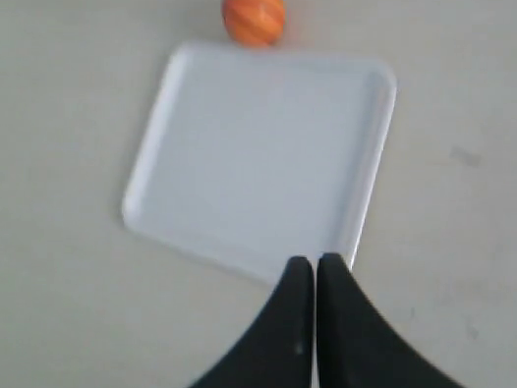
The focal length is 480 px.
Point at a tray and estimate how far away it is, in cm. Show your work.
Pixel: (257, 167)
Opposite edges: (229, 267), (284, 53)
Size in pixels = √((284 - 229)² + (267 - 53)²) = 221 px
True size ≈ 21.4 cm
Depth = focal length × true size / size in pixels = 480 × 21.4 / 221 = 46.5 cm
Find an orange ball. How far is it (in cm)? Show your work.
Pixel: (254, 14)
Opposite edges: (222, 11), (284, 11)
Size in pixels = 284 - 222 = 62 px
True size ≈ 5.9 cm
Depth = focal length × true size / size in pixels = 480 × 5.9 / 62 = 45.7 cm
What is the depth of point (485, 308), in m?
0.350
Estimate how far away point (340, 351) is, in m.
0.078
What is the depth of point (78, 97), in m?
0.599
